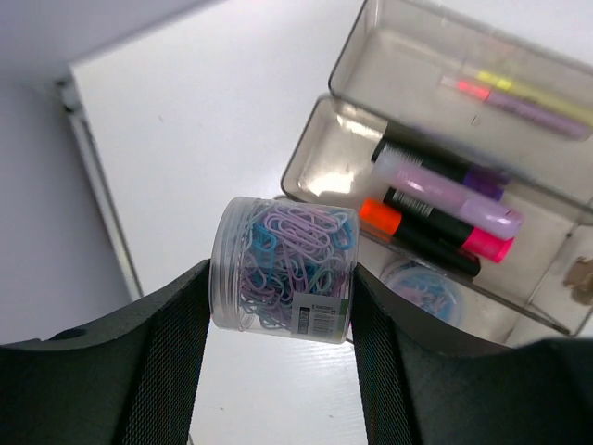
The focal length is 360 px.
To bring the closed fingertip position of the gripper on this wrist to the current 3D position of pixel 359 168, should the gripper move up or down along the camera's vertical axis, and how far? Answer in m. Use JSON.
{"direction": "up", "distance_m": 0.066}

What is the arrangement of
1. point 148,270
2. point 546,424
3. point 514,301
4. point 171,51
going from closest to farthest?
point 546,424 → point 514,301 → point 171,51 → point 148,270

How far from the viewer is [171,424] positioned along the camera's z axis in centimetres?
9.9

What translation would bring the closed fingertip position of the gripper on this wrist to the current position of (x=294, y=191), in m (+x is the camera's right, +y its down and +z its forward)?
(0.005, -0.047, 0.174)

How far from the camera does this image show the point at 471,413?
0.050 m

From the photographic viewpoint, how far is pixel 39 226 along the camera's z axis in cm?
33.1

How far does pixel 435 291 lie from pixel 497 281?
75mm

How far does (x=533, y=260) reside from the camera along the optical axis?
0.295 meters

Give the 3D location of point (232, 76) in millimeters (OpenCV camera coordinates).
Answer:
(-57, -133, 324)

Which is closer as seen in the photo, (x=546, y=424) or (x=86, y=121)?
(x=546, y=424)

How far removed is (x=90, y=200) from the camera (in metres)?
0.387

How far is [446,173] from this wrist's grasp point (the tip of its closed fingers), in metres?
0.191

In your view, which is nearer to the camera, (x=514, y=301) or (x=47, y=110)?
(x=514, y=301)

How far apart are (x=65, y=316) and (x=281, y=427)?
0.229 meters

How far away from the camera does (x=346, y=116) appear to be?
309mm

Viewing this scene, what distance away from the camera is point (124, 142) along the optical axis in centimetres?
35.1

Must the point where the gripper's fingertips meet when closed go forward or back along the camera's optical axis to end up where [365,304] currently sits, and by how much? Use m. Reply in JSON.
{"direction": "back", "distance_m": 0.039}

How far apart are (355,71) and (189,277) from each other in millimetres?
250

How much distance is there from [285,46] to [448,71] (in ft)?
0.452

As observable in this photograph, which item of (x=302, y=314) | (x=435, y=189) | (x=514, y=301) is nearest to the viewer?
(x=302, y=314)

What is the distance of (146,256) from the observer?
36.0cm

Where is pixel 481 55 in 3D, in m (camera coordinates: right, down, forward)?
(0.148, -0.135, 0.285)

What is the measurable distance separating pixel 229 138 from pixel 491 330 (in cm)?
28.4

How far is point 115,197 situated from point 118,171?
0.085ft

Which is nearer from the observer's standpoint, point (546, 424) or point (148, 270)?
point (546, 424)

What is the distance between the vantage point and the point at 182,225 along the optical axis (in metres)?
0.349

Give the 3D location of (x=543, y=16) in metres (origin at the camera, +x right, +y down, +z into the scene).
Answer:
(0.190, -0.160, 0.275)
